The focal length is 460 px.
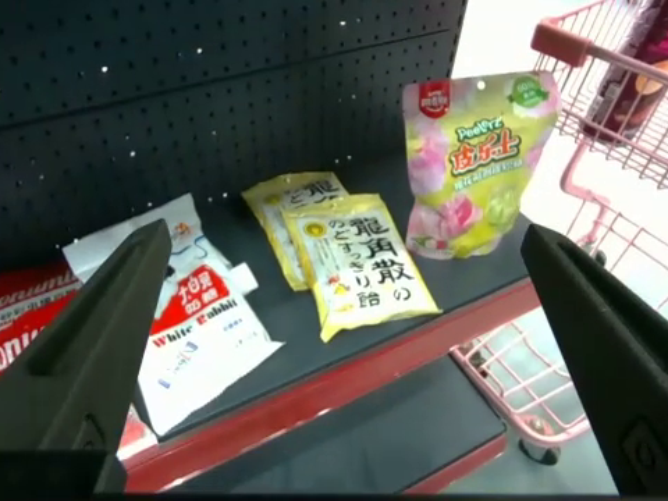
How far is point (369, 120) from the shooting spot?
0.655 m

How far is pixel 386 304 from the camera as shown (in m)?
0.481

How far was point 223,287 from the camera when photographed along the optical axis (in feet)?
1.493

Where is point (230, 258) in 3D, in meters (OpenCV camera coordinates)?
(-0.125, 0.010, 0.542)

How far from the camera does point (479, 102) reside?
0.473 meters

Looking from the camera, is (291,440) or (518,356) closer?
(291,440)

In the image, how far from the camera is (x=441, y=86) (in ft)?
1.523

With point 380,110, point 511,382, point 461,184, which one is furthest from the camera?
point 511,382

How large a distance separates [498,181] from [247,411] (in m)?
0.359

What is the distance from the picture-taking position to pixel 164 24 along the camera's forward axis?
0.456 m

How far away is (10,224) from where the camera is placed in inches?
19.56

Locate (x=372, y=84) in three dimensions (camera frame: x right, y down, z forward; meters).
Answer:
(0.051, -0.224, 0.620)

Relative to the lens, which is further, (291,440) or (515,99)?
(291,440)

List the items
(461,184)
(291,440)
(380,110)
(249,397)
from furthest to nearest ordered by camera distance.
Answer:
(291,440)
(380,110)
(461,184)
(249,397)

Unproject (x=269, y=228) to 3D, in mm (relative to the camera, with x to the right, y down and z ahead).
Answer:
(-80, -26, 560)

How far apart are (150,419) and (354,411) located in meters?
0.495

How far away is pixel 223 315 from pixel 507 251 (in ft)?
1.151

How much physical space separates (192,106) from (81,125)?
0.120 m

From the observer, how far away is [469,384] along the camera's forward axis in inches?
34.32

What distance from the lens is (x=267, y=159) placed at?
2.013 feet

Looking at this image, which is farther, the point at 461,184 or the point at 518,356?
the point at 518,356

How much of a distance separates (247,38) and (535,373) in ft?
3.001

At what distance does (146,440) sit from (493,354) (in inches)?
33.27
